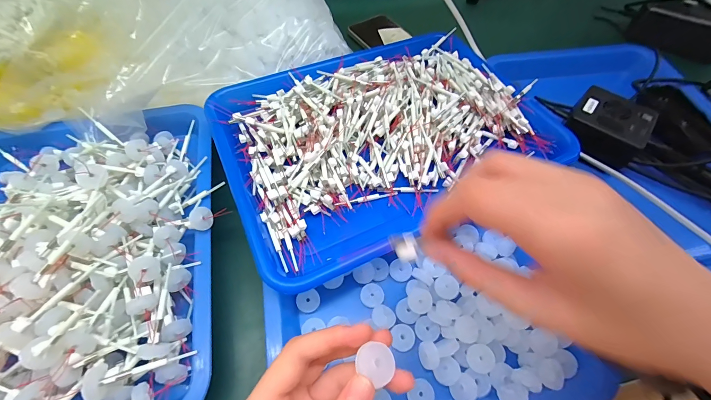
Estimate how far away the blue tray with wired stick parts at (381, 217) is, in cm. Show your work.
Edges: (251, 253), (577, 140)
Physical span ≈ 37.9 cm
Span in the image = √((577 − 251)² + (253 − 140)²) = 345 px
Focal length ≈ 310 px
Distance from the camera = focal length × physical span ÷ span in the image = 310 × 37.9 ÷ 345 = 34.1 cm
